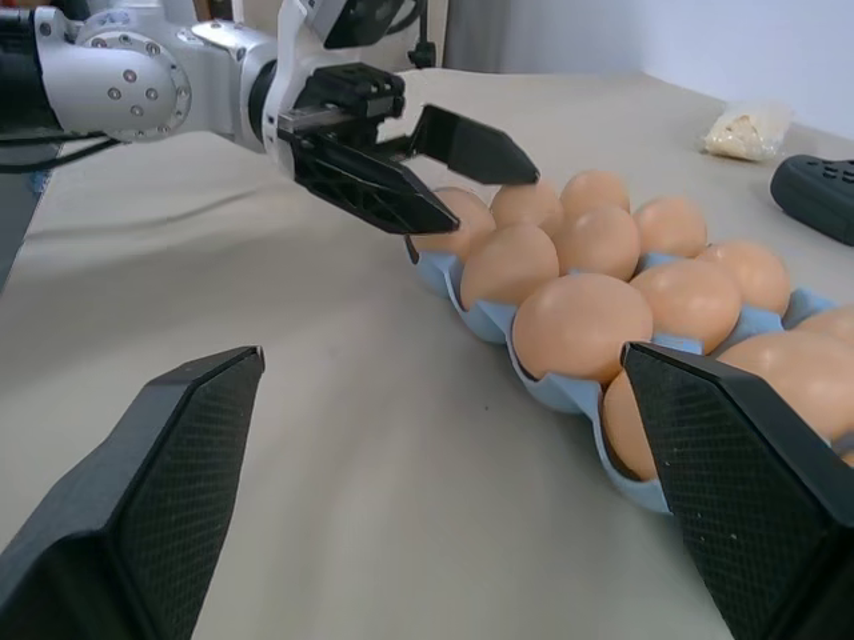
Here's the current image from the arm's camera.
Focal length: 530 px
The egg carton at pixel 574,396 would fall on which page of a book spread, right or left, if the image is printed as-is?
Answer:
right
Swinging the camera to the right, is the egg carton at pixel 574,396 lost from view earlier or later than the middle of the current shot?
Answer:
later
